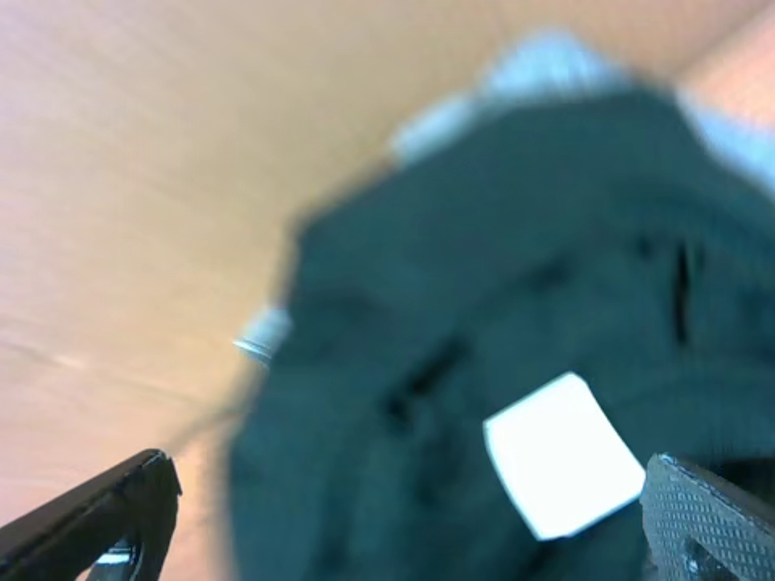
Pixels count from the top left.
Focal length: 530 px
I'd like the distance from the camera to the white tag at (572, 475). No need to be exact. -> 17 cm
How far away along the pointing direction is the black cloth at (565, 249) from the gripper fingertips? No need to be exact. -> 12 cm
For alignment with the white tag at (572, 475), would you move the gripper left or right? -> Right
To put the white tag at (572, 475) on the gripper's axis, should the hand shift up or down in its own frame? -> Down
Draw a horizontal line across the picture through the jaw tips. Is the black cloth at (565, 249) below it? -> No
